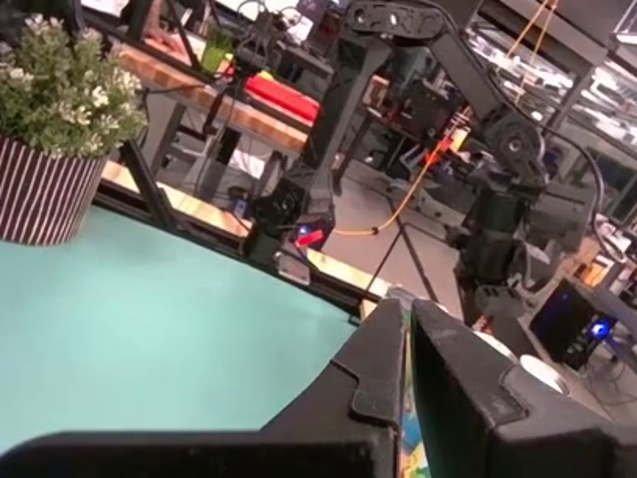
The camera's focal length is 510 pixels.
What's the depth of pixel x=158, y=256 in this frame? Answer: 0.669 m
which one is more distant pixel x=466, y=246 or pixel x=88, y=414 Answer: pixel x=466, y=246
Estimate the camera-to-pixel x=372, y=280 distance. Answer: 0.910 m
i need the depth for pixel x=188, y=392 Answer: 0.487 m
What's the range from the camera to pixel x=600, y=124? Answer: 4.517 m
